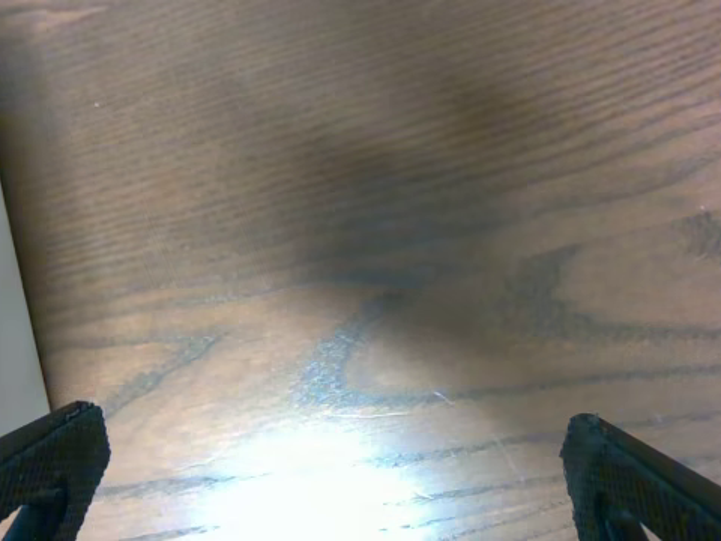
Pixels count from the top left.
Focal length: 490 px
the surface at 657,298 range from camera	20.8 cm
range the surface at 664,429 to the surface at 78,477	20.9 cm
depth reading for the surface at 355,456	20.6 cm
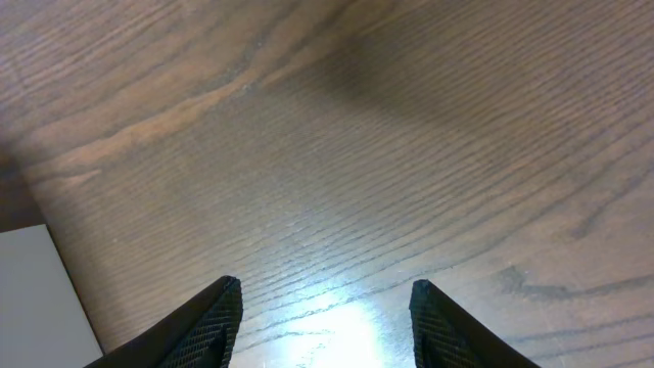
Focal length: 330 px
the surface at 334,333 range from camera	23.4 cm
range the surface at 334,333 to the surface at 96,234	19.6 cm
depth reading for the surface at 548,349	21.6 cm
